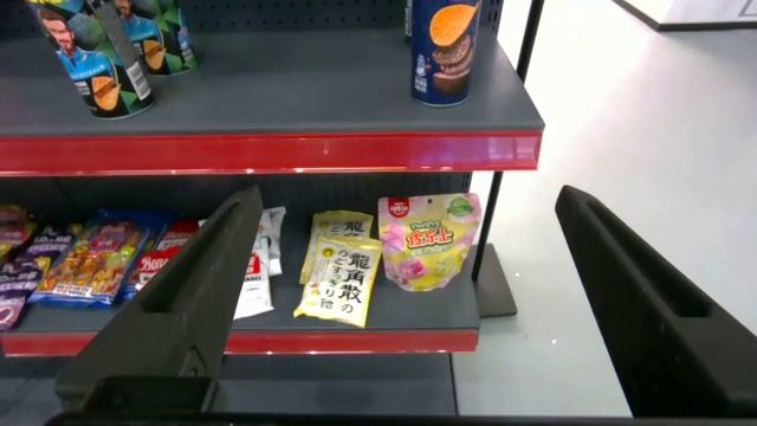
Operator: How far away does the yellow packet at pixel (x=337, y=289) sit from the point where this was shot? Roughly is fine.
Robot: Roughly 73 centimetres.
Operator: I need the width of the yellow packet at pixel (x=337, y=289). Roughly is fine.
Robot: Roughly 12 centimetres.
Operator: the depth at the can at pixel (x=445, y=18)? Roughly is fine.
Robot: Roughly 36 centimetres.
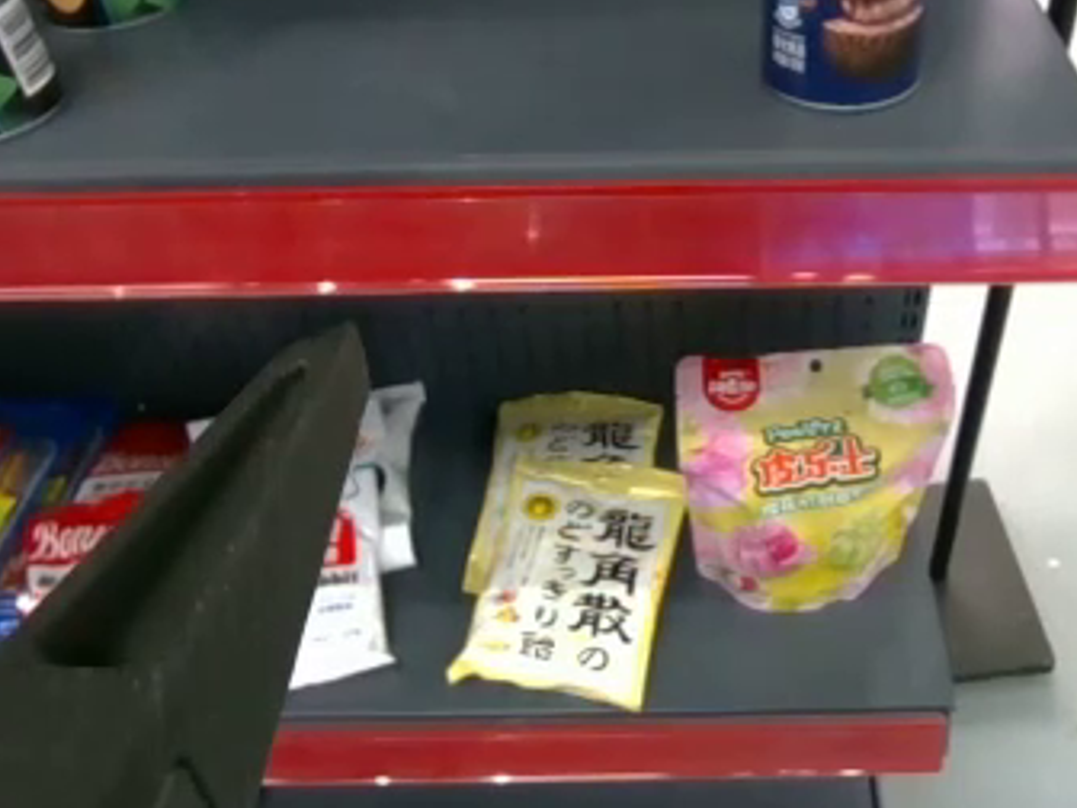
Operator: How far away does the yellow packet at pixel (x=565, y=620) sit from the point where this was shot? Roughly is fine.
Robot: Roughly 72 centimetres.
